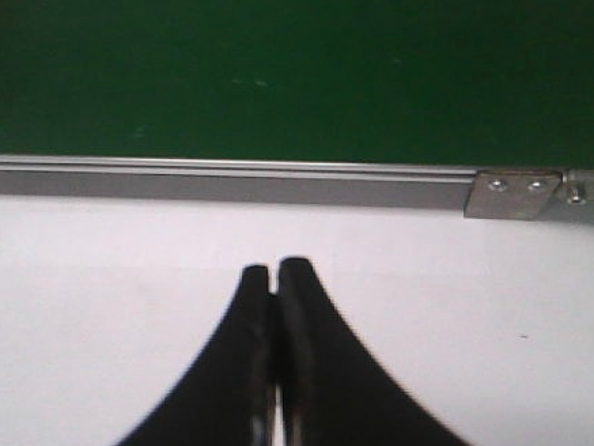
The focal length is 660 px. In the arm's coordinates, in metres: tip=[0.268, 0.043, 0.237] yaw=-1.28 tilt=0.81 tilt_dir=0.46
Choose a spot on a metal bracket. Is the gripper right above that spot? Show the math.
Metal bracket: at (500, 195)
Going straight down, the gripper lands at: (359, 381)
Gap right in the picture ≈ 0.067 m
Gap up in the picture ≈ 0.076 m
Picture right, in the arm's axes = (cos(yaw), sin(yaw)) = (cos(-1.28), sin(-1.28)) = (0.287, -0.958)
Picture up, in the arm's axes = (-sin(yaw), cos(yaw)) = (0.958, 0.287)
Move = gap right × picture right + gap up × picture up = 0.067 × (0.287, -0.958) + 0.076 × (0.958, 0.287) = (0.092, -0.042) m
Target = tip + move = (0.268, 0.043) + (0.092, -0.042) = (0.360, 0.001) m
Length of the move = √(0.092² + (-0.042)²) = 0.101 m
Lined up (within 0.02 m)? 0.101 ≥ 0.02, so no
